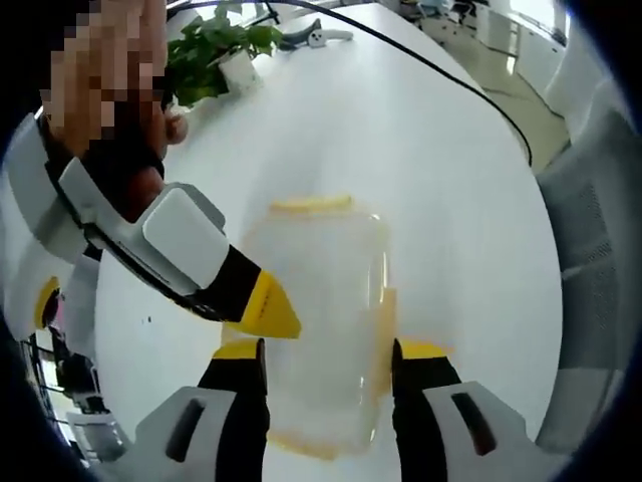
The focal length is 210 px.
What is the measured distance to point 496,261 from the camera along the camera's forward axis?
0.155m

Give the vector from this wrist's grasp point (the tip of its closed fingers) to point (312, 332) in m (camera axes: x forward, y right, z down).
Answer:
(0.062, -0.011, 0.034)

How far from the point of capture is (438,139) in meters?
0.215

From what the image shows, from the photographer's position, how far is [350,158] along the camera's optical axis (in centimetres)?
24.1

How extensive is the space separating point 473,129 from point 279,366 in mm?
370

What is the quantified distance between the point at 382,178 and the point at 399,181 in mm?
19

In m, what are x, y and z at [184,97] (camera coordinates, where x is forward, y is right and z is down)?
(0.372, -0.379, -0.384)

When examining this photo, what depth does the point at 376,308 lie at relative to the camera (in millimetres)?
178

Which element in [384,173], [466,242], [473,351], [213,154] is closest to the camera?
[473,351]

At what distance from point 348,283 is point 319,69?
44.8 centimetres

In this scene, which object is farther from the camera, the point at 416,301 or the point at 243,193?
the point at 243,193

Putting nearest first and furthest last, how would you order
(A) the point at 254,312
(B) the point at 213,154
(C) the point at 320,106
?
1. (A) the point at 254,312
2. (C) the point at 320,106
3. (B) the point at 213,154

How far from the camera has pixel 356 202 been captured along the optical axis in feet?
0.718

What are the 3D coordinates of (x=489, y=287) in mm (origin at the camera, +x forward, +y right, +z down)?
(150, 149, 42)

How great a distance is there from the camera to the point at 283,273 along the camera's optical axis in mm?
216

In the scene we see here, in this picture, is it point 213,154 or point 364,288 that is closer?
point 364,288

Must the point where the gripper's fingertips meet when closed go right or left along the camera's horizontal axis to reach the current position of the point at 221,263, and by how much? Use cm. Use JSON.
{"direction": "left", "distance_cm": 3.3}

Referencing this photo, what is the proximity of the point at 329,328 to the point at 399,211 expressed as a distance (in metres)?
0.131

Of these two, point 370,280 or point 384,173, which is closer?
point 370,280

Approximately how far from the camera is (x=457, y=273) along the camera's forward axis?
0.165 m

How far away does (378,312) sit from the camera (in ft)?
0.578

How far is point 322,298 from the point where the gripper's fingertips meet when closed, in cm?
7.1

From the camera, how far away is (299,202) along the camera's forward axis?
24.0 cm

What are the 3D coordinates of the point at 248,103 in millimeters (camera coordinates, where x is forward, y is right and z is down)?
(380, -175, -309)

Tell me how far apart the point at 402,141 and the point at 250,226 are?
0.707ft

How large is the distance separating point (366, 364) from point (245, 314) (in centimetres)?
13.7

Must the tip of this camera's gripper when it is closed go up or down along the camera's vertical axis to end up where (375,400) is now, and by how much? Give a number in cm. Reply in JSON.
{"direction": "down", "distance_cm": 9.0}
